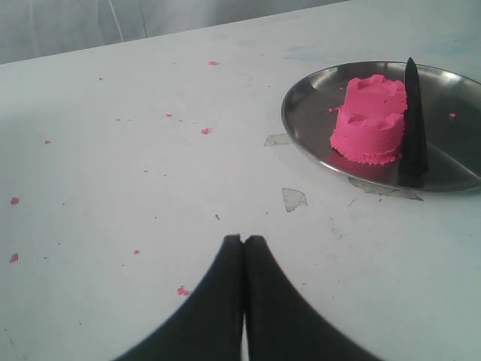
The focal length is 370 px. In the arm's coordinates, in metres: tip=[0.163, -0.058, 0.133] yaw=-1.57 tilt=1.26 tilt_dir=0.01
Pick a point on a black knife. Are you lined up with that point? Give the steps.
Black knife: pixel (413, 165)
Going straight down, the gripper lands: below the picture
Offset right in the picture ≈ 0.167 m
Offset up in the picture ≈ 0.213 m
Picture right, in the arm's axes = (cos(yaw), sin(yaw)) = (cos(-1.57), sin(-1.57)) = (0.001, -1.000)
Picture up, in the arm's axes = (-sin(yaw), cos(yaw)) = (1.000, 0.001)
Move = offset right * picture right + offset up * picture up = 0.167 * (0.001, -1.000) + 0.213 * (1.000, 0.001) = (0.213, -0.167) m
New position = tip + move = (0.163, -0.058) + (0.213, -0.167) = (0.376, -0.225) m
Length of the move = sqrt(0.213^2 + (-0.167)^2) = 0.271 m
Lined up (within 0.02 m)? 0.271 >= 0.02, so no
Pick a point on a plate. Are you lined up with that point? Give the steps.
Plate: pixel (311, 101)
Going straight down, the gripper lands: below the picture
Offset right in the picture ≈ 0.087 m
Offset up in the picture ≈ 0.344 m
Picture right, in the arm's axes = (cos(yaw), sin(yaw)) = (cos(-1.57), sin(-1.57)) = (0.001, -1.000)
Picture up, in the arm's axes = (-sin(yaw), cos(yaw)) = (1.000, 0.001)
Move = offset right * picture right + offset up * picture up = 0.087 * (0.001, -1.000) + 0.344 * (1.000, 0.001) = (0.344, -0.087) m
New position = tip + move = (0.163, -0.058) + (0.344, -0.087) = (0.507, -0.145) m
Length of the move = sqrt(0.344^2 + (-0.087)^2) = 0.355 m
Lined up (within 0.02 m)? 0.355 >= 0.02, so no
